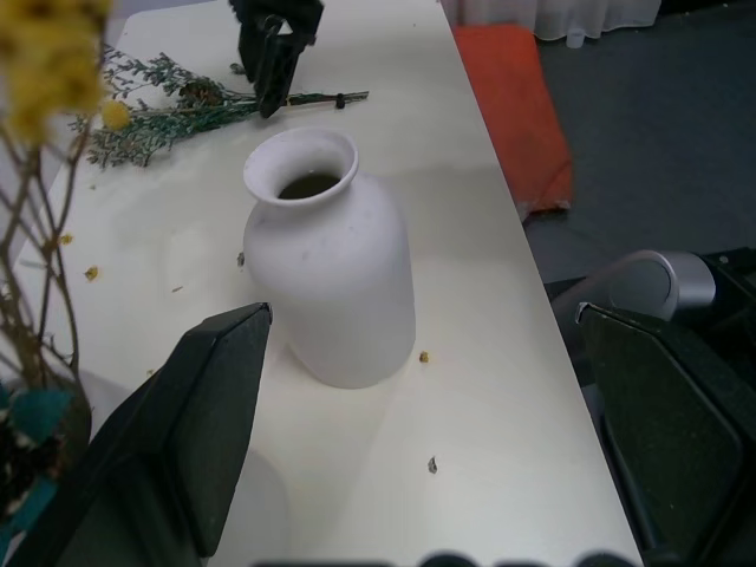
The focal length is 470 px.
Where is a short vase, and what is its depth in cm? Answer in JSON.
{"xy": [332, 271], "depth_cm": 19.1}
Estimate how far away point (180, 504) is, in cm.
6.4
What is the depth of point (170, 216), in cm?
37.6
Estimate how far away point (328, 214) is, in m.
0.186
